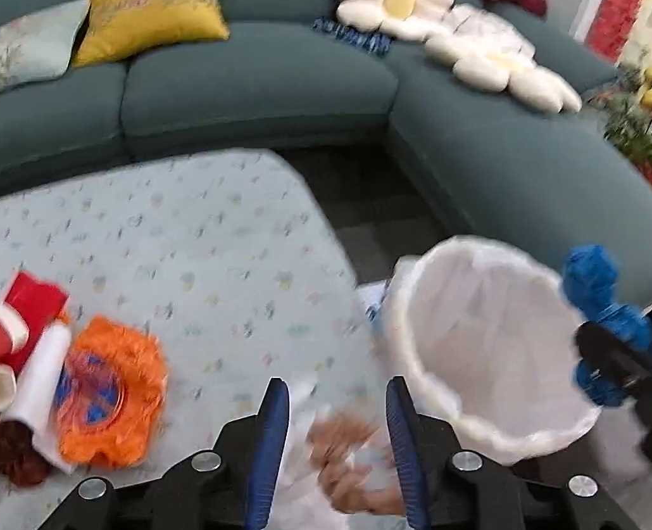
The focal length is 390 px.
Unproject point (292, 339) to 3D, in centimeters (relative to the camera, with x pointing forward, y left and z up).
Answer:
(34.9, 3.0, -6.7)

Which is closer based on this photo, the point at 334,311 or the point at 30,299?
the point at 30,299

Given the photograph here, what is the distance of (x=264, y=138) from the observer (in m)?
0.930

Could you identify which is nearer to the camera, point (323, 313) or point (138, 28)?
point (323, 313)

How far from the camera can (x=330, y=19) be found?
119.3cm

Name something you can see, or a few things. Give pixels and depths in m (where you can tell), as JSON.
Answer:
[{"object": "flower-print table", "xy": [183, 268], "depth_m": 0.381}, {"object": "orange wrapper", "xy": [111, 397], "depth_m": 0.265}, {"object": "brown scrunchie", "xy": [338, 463]}, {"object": "red carton", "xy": [35, 299], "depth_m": 0.264}, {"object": "dark red scrunchie", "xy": [12, 445]}, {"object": "white tissue", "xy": [313, 499]}]

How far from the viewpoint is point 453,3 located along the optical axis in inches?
50.82

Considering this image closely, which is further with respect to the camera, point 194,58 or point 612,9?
point 612,9

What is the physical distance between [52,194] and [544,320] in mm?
661

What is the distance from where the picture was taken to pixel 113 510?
62 millimetres

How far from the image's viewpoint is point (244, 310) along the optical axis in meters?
0.360

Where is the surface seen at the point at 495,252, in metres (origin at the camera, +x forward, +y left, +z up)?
(0.426, -0.197, 0.016)

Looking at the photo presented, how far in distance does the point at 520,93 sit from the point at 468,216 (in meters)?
0.448

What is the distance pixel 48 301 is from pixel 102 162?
0.646 meters

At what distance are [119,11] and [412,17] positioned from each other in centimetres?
101.6

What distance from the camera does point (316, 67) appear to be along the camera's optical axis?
891mm

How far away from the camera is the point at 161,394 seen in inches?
11.05

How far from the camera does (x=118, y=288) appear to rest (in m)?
0.352
